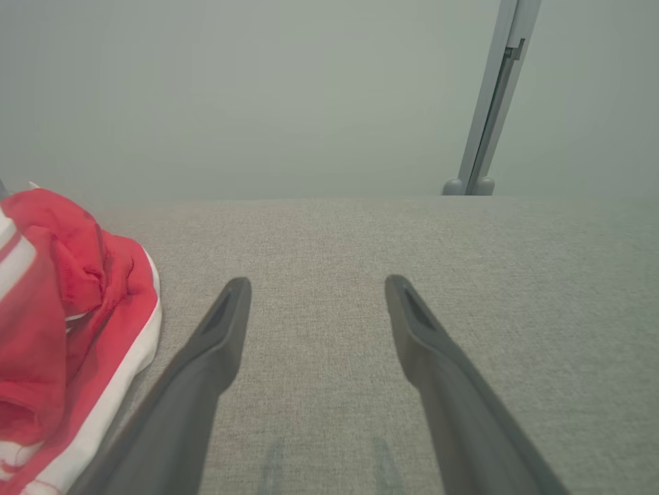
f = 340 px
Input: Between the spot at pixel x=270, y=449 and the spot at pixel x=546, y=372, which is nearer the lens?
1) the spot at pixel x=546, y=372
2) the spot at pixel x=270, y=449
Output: 2
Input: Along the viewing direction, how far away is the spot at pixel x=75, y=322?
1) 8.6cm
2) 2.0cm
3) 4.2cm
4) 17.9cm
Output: 4
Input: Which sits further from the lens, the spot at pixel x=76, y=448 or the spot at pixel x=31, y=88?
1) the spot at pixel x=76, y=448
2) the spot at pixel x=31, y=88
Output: 2
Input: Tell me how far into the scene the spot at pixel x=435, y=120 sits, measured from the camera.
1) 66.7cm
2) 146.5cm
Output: 1
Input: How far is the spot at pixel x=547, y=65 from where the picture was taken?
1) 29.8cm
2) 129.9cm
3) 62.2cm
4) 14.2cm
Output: 3
